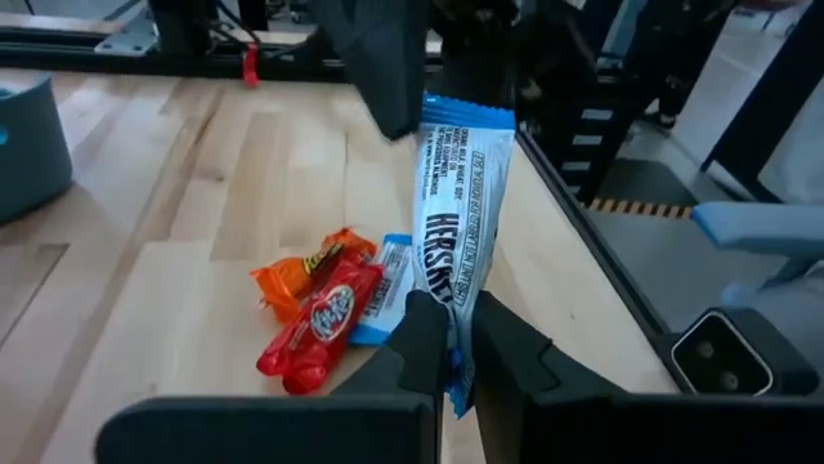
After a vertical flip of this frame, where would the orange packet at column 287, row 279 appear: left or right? left
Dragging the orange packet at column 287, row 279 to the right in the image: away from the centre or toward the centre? toward the centre
